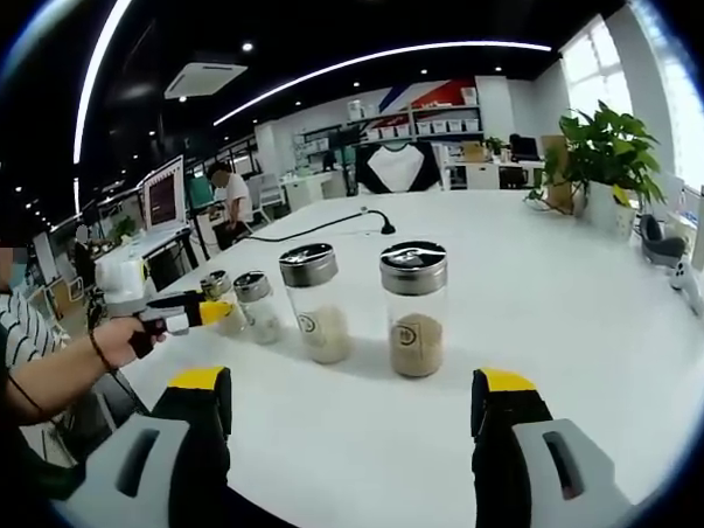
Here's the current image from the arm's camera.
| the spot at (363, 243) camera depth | 57cm |
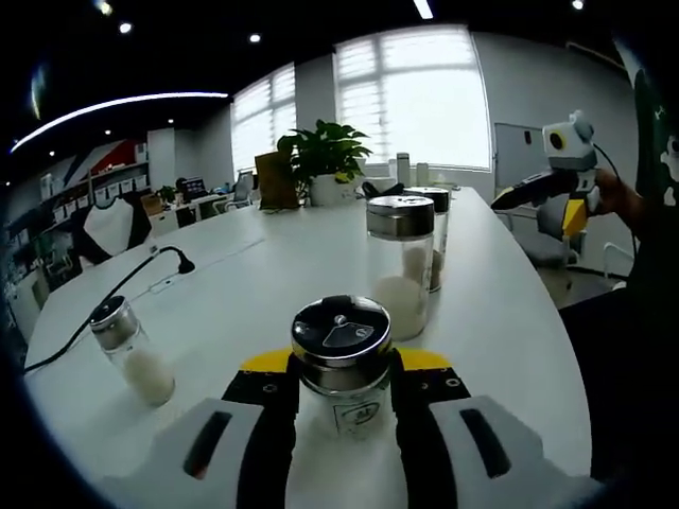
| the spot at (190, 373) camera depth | 14cm |
